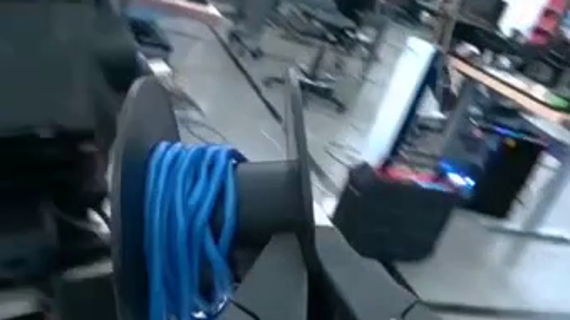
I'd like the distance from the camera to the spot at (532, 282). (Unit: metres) 2.653 metres
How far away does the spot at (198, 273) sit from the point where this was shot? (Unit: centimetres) 11.7 centimetres
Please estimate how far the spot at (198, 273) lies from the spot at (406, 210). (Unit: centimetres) 225.0 centimetres
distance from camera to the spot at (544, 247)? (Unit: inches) 121.5 inches
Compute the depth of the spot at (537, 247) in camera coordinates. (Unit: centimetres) 306.3 centimetres
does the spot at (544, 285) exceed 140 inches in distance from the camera no
